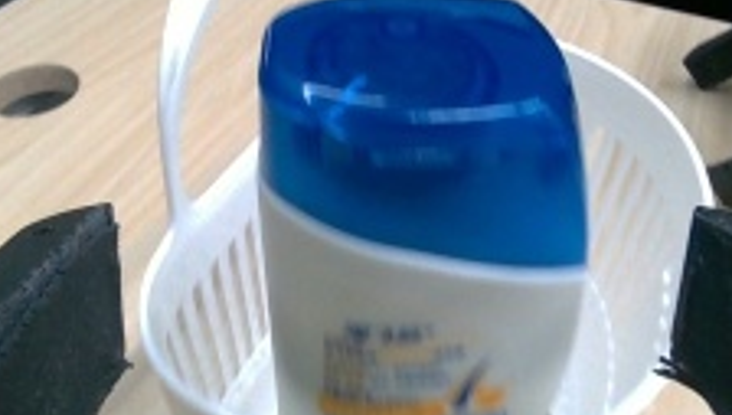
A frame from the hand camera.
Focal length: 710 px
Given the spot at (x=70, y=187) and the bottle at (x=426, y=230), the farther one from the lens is the spot at (x=70, y=187).
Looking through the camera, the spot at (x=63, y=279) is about 0.08 m away.
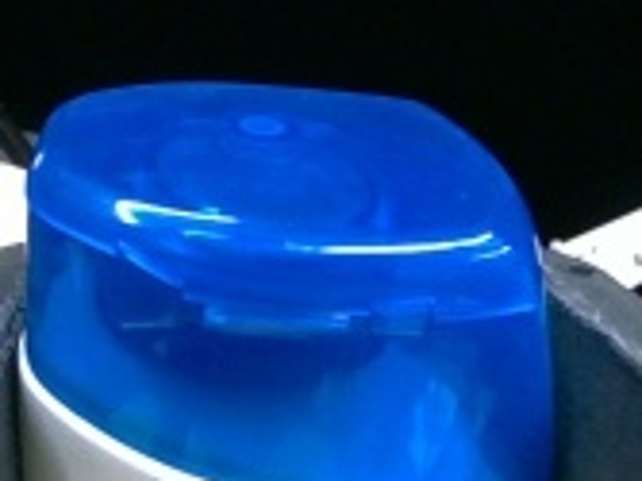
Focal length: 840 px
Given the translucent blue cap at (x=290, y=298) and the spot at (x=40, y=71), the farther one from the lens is the spot at (x=40, y=71).
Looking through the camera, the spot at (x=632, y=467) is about 0.08 m away.
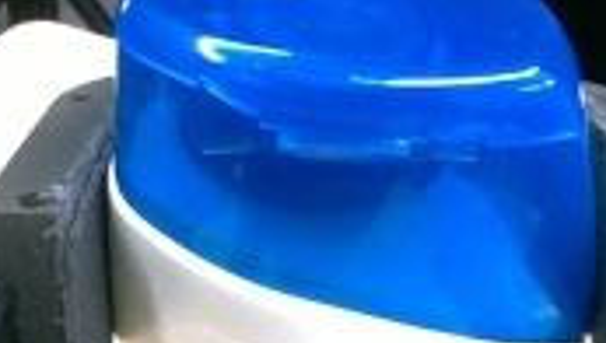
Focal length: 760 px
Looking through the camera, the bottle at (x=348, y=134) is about 0.07 m away.
